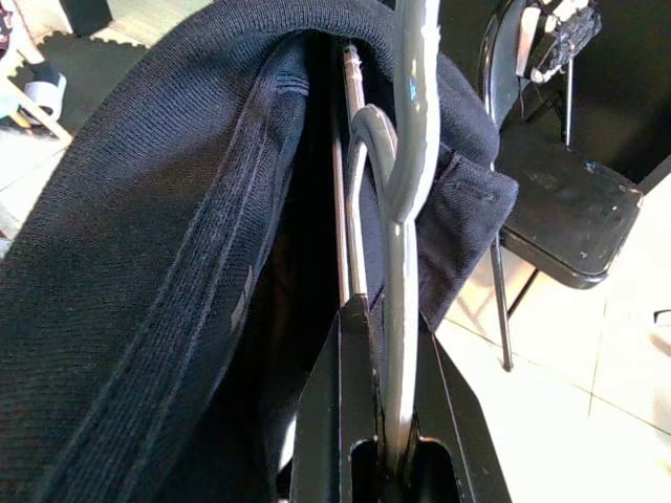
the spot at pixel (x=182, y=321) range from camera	8.0 centimetres
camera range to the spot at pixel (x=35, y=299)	8.3 centimetres
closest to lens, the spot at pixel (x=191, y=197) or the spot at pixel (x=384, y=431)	the spot at pixel (x=384, y=431)
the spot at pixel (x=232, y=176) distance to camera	9.7 centimetres
